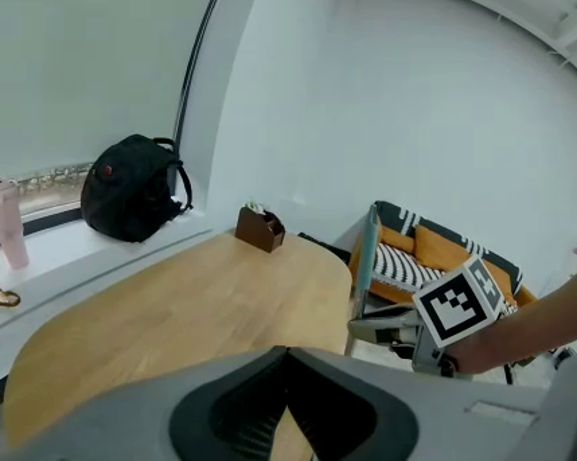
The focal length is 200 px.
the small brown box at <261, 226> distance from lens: 685 mm
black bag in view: yes
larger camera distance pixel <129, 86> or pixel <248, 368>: pixel <129, 86>
